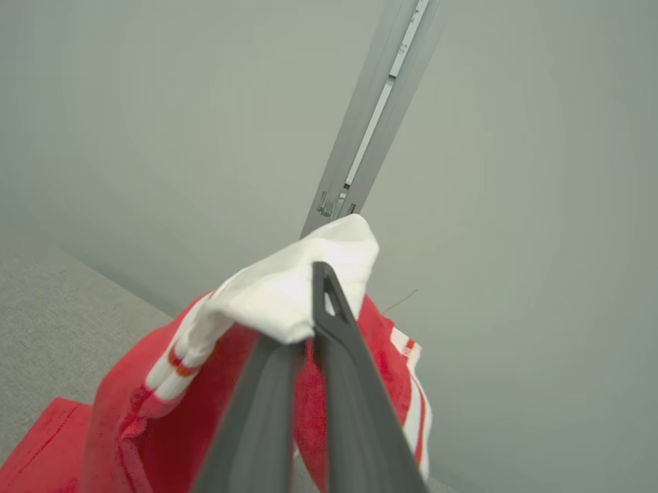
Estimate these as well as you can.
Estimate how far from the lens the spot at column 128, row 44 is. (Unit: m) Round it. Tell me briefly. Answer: Approximately 0.56 m.
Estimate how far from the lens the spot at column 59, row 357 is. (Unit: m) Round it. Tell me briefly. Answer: Approximately 0.29 m.
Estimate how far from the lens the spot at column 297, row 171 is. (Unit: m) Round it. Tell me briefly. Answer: Approximately 0.54 m.
